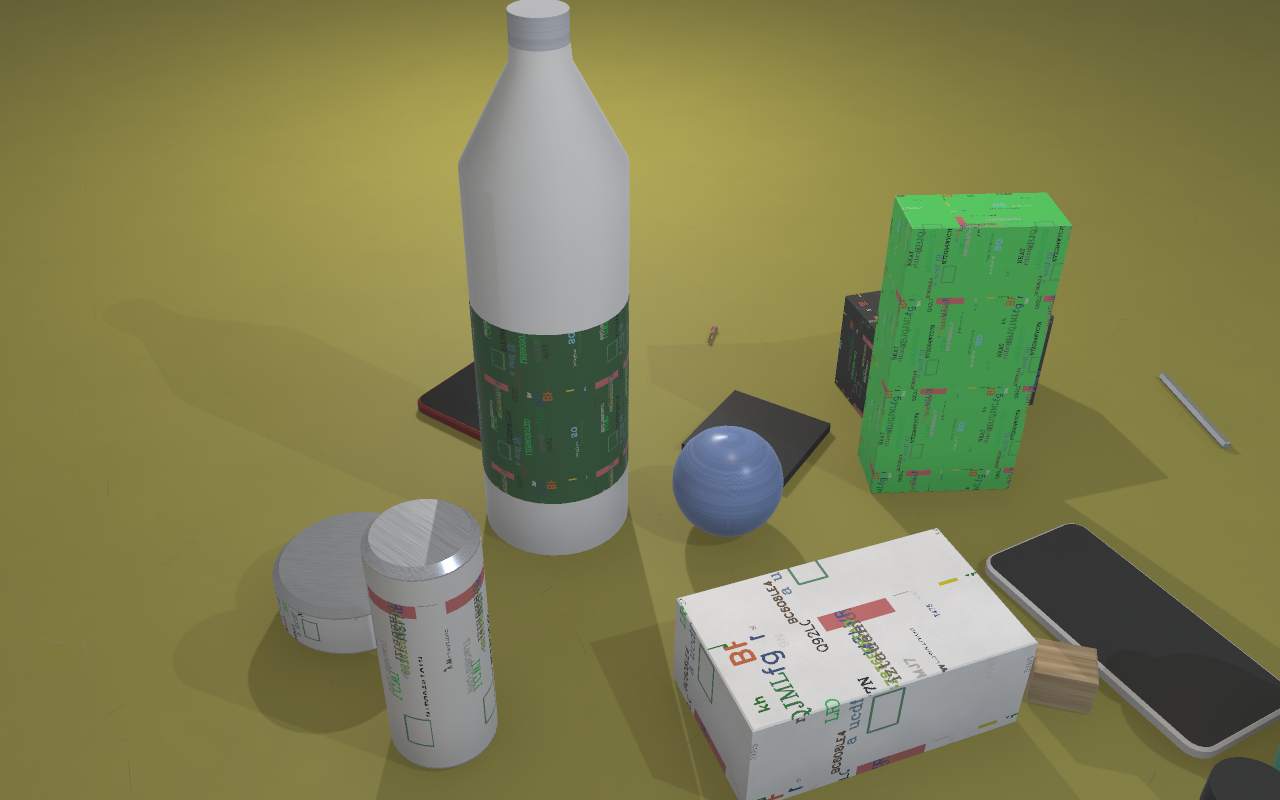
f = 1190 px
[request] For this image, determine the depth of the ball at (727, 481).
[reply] The ball at (727, 481) has a depth from the camera of 68.5 cm.
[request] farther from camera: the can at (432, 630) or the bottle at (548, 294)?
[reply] From the camera's viewpoint, the farther of the can at (432, 630) and the bottle at (548, 294) is the bottle.
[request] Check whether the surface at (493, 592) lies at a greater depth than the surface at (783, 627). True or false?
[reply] true
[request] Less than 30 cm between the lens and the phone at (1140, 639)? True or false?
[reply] false
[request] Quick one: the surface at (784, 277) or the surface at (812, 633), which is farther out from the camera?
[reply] Of the surface at (812, 633) and the surface at (784, 277), the one with the larger depth is the surface at (784, 277).
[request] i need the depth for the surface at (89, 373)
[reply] Looking through the camera, the surface at (89, 373) is about 86.4 cm away.
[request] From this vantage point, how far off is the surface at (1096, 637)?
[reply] Seen from the camera, the surface at (1096, 637) lies at a depth of 65.1 cm.
